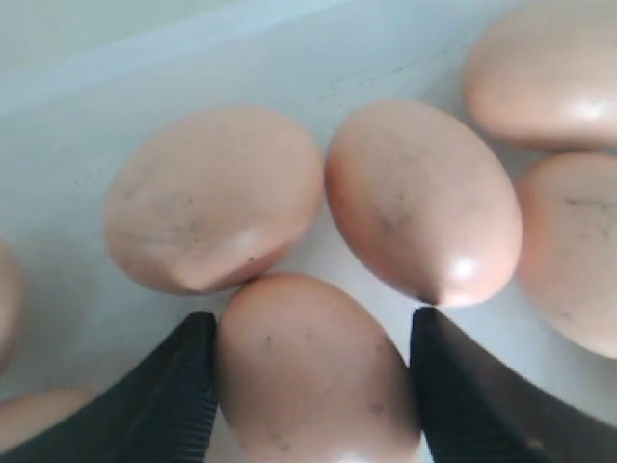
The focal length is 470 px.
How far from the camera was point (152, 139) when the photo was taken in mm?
115

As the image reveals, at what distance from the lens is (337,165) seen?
120 millimetres

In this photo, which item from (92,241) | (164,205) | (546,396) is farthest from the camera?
(92,241)

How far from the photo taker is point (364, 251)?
0.384 feet

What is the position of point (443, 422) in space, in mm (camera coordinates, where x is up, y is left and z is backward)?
(-41, -27, -94)

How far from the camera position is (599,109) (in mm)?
121

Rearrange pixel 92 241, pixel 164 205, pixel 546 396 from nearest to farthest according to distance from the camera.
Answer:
1. pixel 546 396
2. pixel 164 205
3. pixel 92 241

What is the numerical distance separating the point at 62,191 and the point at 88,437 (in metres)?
0.098

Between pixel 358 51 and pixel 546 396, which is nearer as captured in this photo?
pixel 546 396

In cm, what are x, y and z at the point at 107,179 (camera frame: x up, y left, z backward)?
(1.0, 6.2, -14.8)

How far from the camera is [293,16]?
156 millimetres

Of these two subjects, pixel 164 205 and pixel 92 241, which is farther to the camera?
pixel 92 241

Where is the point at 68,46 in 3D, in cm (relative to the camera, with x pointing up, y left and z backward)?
(5.2, 7.4, -14.9)

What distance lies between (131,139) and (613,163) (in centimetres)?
13.6

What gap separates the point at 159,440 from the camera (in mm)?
76

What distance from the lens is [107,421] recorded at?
0.238 ft

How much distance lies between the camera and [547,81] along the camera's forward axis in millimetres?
119

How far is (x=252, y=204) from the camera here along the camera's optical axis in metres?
0.103

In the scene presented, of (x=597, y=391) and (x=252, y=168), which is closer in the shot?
(x=252, y=168)

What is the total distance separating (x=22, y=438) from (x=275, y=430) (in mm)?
52

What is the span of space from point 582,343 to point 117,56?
15.7 centimetres

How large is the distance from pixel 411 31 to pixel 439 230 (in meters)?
0.084

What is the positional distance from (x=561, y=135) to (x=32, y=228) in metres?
0.153
